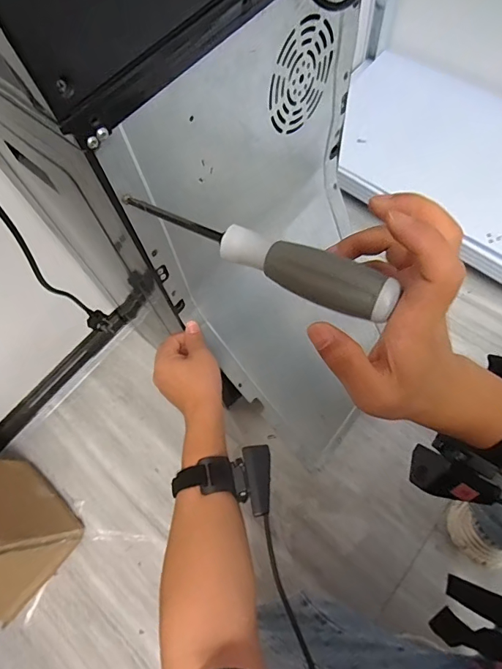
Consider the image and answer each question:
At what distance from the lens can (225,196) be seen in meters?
0.411

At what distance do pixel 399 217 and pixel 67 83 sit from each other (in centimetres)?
19.6

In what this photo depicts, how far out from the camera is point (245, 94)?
356mm

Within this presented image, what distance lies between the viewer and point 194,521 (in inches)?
15.04

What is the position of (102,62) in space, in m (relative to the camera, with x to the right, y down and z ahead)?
(-0.086, -0.156, 0.243)

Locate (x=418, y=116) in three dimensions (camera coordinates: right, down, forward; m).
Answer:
(0.470, -0.609, 1.182)

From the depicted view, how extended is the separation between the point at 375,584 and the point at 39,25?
35.27 inches

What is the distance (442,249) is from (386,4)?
3.684 ft

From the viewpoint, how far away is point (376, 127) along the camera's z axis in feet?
4.178

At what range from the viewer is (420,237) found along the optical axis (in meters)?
0.203

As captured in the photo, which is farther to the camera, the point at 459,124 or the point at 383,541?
the point at 459,124

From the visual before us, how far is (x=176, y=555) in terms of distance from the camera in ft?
1.213

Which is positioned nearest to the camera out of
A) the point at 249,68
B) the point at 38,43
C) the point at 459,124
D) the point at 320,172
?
the point at 38,43

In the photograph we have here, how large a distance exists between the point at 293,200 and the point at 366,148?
94.3cm

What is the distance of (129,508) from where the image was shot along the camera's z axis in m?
0.853

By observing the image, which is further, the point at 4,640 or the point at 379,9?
the point at 379,9

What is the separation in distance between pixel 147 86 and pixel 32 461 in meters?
0.862

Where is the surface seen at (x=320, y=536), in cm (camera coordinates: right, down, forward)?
(13.3, 38.9, 81.2)

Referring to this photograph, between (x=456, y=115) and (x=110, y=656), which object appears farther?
(x=456, y=115)

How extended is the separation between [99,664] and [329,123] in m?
0.947

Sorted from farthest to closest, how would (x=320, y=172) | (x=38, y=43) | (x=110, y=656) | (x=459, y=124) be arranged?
(x=459, y=124) > (x=110, y=656) > (x=320, y=172) > (x=38, y=43)

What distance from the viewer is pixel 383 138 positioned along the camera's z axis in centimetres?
129.1

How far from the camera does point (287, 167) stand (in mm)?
482
